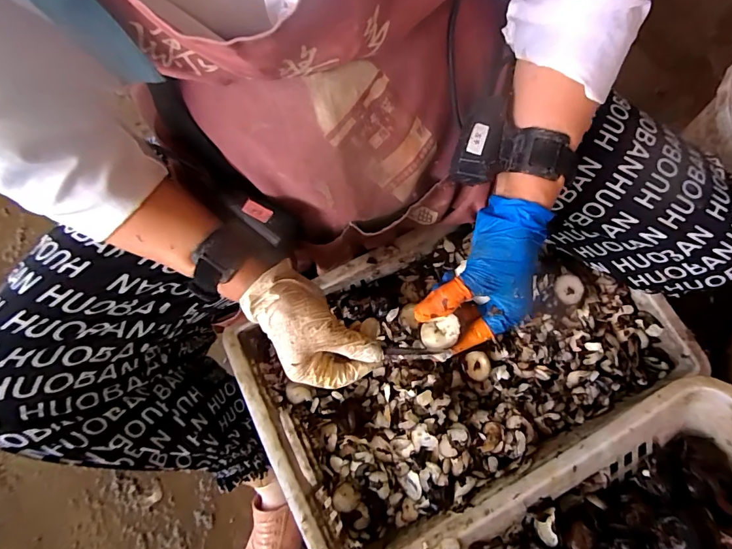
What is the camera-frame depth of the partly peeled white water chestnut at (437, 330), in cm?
35.1
